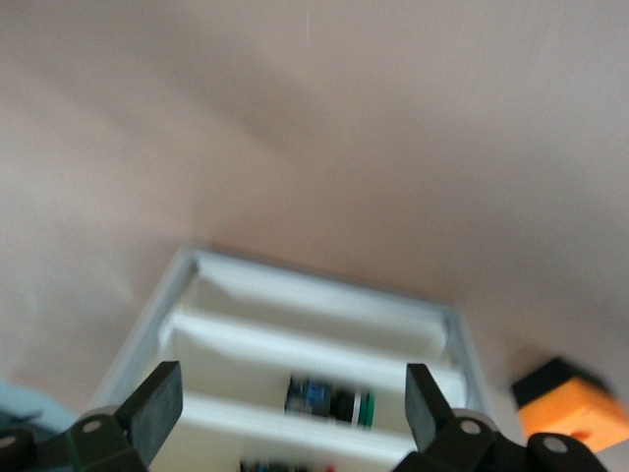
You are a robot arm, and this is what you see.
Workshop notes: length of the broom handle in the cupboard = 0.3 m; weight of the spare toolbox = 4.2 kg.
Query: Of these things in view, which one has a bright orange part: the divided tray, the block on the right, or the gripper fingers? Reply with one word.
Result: Block
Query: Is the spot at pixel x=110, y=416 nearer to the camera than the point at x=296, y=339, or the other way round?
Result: the spot at pixel x=110, y=416
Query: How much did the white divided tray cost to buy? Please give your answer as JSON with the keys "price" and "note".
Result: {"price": null, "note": "The photo can't show what the tray cost, so I can't tell."}
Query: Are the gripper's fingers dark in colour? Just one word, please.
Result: Yes
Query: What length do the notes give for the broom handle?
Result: The notes give the broom handle's length as 0.3 m.
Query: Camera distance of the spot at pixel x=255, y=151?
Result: about 32.0 centimeters
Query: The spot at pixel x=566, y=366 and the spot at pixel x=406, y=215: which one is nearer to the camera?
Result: the spot at pixel x=406, y=215
